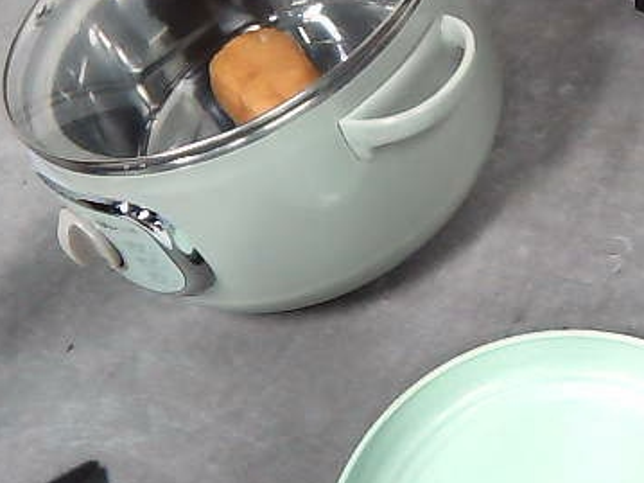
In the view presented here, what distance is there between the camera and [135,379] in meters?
0.474

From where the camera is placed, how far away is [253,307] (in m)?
0.430

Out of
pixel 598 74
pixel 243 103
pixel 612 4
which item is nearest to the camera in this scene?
pixel 243 103

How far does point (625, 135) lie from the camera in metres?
0.437

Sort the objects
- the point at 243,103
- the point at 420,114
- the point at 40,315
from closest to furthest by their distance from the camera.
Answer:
the point at 420,114, the point at 243,103, the point at 40,315

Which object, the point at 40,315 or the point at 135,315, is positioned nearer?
the point at 135,315

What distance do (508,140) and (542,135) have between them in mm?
20

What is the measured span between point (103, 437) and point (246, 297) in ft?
0.397

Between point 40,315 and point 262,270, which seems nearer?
point 262,270

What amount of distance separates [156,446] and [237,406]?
0.048m

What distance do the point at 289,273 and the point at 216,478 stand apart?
11.1 cm

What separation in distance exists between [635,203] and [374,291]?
14.6cm

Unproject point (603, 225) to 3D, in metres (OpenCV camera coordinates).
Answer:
(0.145, -0.009, 0.408)

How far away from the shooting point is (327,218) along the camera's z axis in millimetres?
379

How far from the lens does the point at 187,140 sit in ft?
1.705

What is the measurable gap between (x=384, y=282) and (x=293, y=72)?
12.1 centimetres

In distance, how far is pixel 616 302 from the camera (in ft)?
1.244

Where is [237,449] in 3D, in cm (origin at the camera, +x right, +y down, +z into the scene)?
(-4.3, 10.7, 41.7)

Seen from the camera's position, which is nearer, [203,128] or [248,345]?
[248,345]

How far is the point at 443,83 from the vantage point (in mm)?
371

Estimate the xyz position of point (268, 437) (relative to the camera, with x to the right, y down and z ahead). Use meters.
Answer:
(-0.027, 0.100, 0.414)

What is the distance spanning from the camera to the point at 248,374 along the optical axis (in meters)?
0.443

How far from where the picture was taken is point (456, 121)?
1.237 ft
